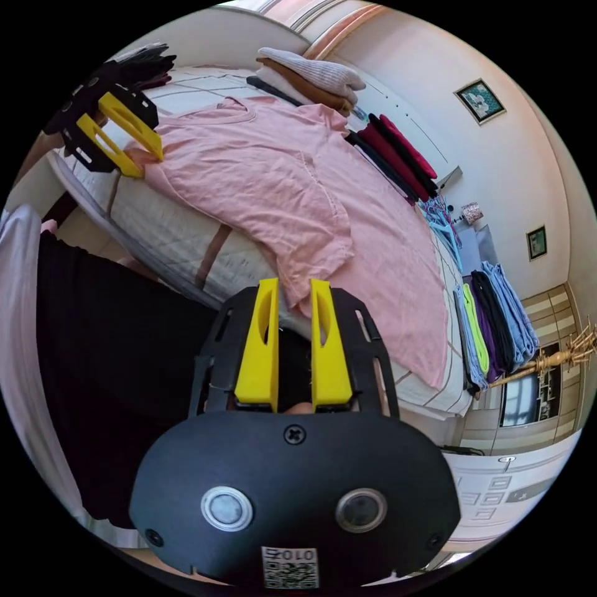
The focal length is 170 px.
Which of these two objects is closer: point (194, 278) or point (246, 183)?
point (246, 183)

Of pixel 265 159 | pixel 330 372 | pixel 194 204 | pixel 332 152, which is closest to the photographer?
pixel 330 372

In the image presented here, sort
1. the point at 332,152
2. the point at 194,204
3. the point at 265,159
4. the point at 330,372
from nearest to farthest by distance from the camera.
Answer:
the point at 330,372
the point at 194,204
the point at 265,159
the point at 332,152

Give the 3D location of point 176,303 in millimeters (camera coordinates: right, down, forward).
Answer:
(-137, -2, 170)

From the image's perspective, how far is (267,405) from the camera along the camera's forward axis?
0.061 metres

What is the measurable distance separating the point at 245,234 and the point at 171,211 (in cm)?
10.2

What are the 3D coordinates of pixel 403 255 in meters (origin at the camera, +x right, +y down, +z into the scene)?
(0.221, -0.103, 0.320)

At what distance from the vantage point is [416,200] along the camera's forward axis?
475 millimetres

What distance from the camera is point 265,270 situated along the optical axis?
0.620ft

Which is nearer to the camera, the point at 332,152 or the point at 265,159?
the point at 265,159

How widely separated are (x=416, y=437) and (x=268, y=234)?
181mm

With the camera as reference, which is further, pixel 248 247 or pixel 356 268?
pixel 356 268

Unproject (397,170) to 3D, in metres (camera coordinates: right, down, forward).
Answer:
(0.336, -0.456, 0.432)

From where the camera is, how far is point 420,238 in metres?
0.455

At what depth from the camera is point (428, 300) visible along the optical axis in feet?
1.115

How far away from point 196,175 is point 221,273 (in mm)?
122

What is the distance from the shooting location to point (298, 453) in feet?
0.132

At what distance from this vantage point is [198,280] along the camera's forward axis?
208 mm

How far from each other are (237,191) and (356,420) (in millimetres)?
211

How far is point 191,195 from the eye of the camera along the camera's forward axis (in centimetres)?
14.3

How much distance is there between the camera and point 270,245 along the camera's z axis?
6.53 inches

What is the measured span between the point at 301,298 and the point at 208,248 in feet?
0.405

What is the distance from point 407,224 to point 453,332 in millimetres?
368
